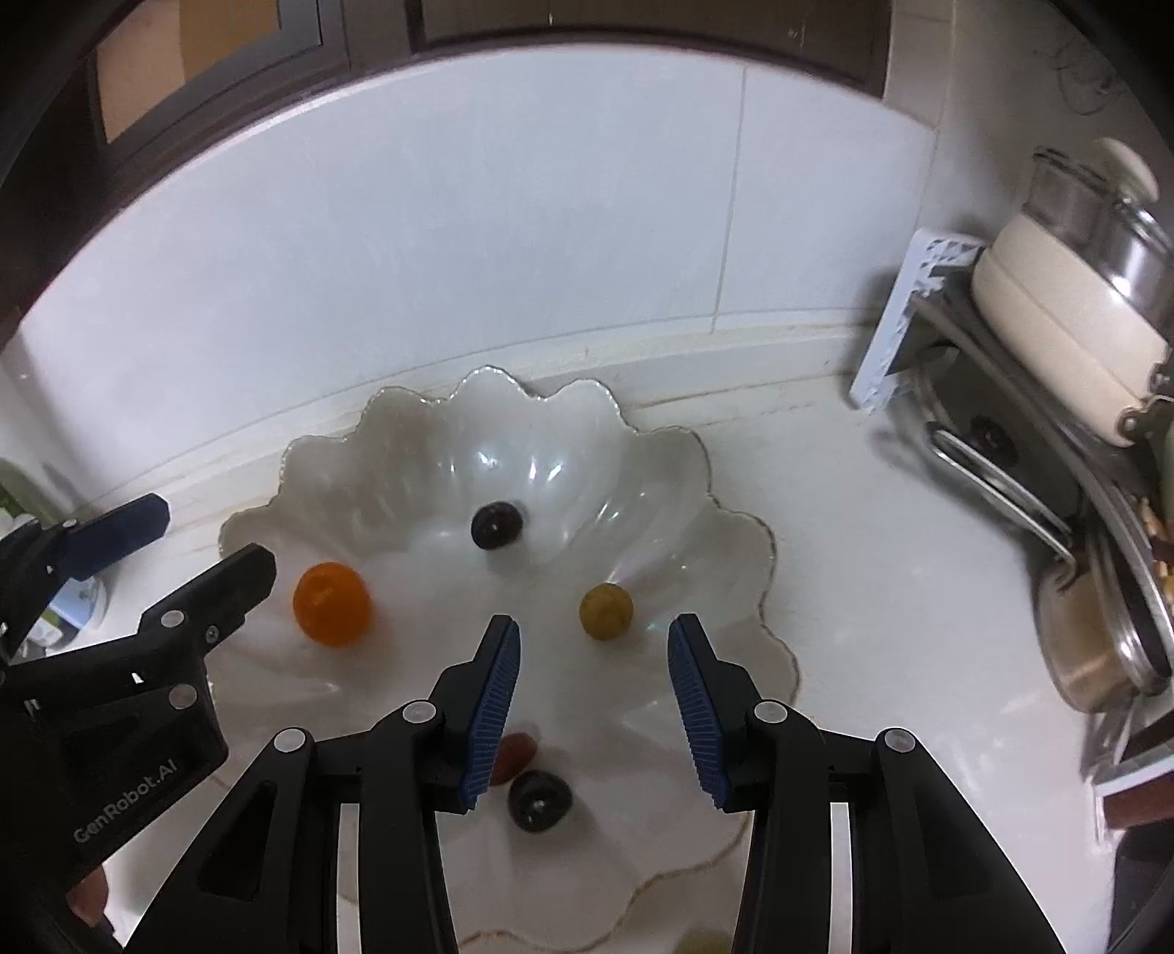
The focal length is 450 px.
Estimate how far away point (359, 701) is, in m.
0.20
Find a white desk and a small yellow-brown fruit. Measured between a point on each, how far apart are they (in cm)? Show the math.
White desk: pixel (881, 558), depth ≈ 25.3 cm
Small yellow-brown fruit: pixel (606, 611), depth ≈ 21.3 cm
Offset across the image ≈ 18.4 cm
Depth offset = 25.3 - 21.3 = 4.0 cm
Total distance = √(offset across the image² + depth offset²) = √(18.4² + 4.0²) = 18.8 cm
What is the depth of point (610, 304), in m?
0.27
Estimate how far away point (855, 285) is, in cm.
29.6
